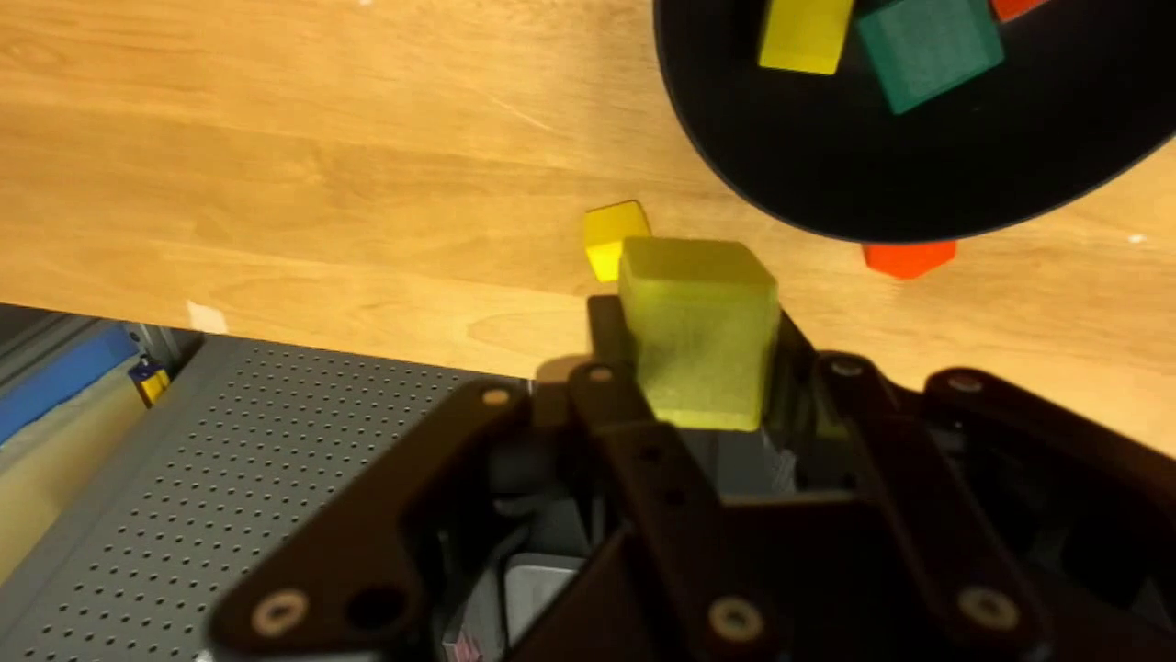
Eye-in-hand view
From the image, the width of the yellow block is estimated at 1.2 inches.
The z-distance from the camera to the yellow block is 5.6 inches.
